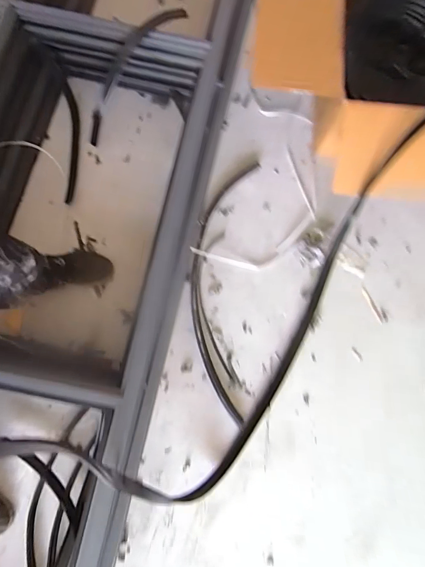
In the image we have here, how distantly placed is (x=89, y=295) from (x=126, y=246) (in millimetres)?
188

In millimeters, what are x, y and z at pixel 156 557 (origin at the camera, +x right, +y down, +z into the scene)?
(-150, 731, 925)

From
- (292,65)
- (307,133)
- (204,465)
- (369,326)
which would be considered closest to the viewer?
(204,465)

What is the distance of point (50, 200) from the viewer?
106.4 cm

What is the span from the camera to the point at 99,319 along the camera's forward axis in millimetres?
1030

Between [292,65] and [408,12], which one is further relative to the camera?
[292,65]

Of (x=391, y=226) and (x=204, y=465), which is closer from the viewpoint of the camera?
(x=204, y=465)

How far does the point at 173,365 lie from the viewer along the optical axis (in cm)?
100.2

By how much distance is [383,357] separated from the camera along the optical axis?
1.013m

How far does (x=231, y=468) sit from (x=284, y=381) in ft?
0.917

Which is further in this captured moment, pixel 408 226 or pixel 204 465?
pixel 408 226

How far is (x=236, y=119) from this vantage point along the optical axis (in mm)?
1232

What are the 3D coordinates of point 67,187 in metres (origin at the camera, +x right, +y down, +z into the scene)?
(-0.458, -0.305, 1.097)

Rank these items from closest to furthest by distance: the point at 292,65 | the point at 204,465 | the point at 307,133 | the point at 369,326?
the point at 204,465 → the point at 369,326 → the point at 307,133 → the point at 292,65

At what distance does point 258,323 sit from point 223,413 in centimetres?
27.4

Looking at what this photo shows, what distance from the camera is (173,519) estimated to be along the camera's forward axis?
96.1 cm

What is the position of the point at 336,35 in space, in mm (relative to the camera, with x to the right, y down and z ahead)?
(427, -851, 1189)

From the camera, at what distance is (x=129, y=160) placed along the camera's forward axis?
3.669 feet

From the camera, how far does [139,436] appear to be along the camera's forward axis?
970 millimetres

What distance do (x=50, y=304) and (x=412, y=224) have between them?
1147 mm

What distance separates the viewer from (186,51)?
0.988m

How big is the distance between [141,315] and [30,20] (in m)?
0.903

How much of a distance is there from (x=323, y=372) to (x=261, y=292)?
0.963 ft
